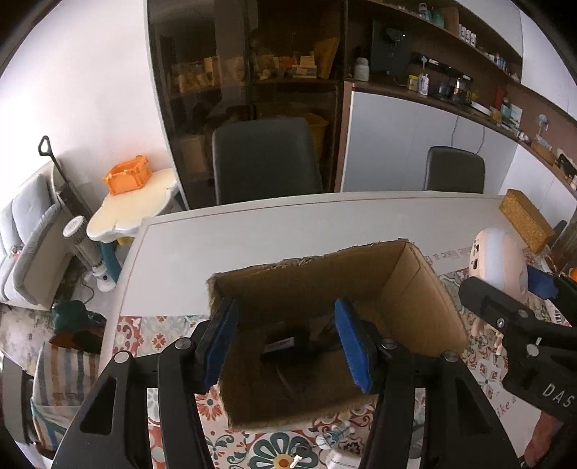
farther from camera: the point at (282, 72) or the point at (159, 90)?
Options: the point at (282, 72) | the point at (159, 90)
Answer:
the point at (282, 72)
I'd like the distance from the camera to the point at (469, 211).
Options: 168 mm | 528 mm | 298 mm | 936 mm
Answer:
528 mm
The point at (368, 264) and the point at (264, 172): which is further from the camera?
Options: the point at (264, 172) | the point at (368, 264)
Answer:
the point at (264, 172)
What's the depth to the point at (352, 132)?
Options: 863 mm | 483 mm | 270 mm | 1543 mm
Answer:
863 mm
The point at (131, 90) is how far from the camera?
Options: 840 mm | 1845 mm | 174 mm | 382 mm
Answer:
840 mm
